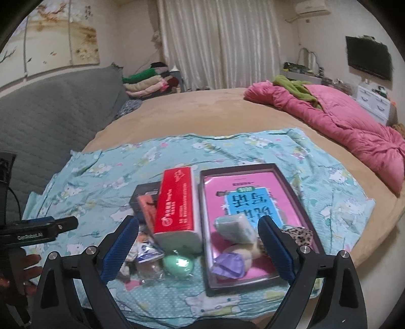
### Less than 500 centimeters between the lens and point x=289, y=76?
Yes

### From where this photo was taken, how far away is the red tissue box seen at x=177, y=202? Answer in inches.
About 11.2 inches

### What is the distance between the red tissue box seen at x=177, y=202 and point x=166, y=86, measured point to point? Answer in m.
About 1.907 meters

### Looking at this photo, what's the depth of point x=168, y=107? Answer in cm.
About 119.2 centimeters

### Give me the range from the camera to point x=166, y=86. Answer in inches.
About 69.1 inches

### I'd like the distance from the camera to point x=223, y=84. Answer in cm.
About 256.3 centimeters

